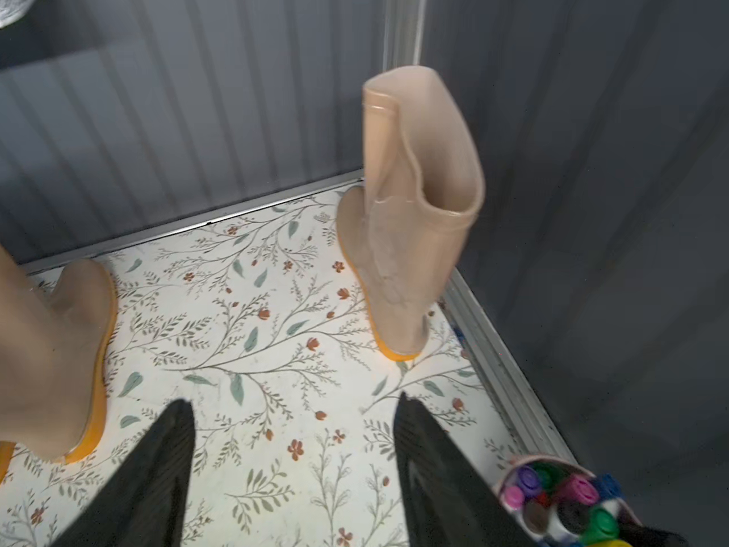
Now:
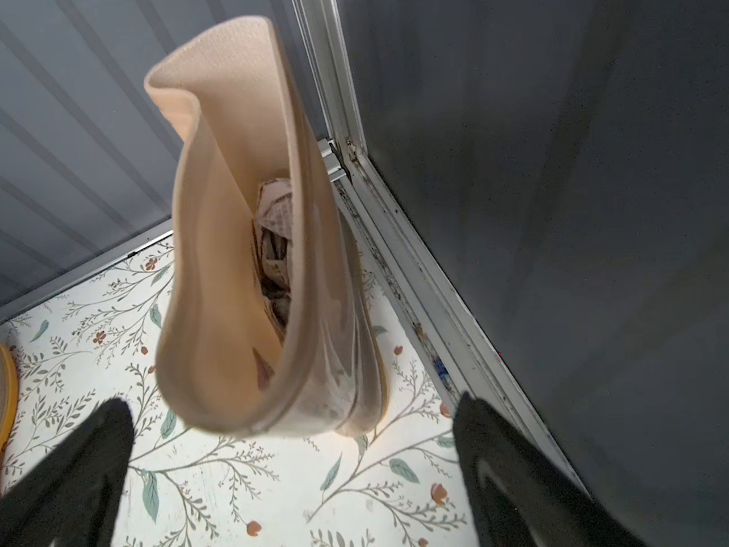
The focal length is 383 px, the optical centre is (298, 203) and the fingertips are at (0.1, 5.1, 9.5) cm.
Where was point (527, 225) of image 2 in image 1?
[532, 245]
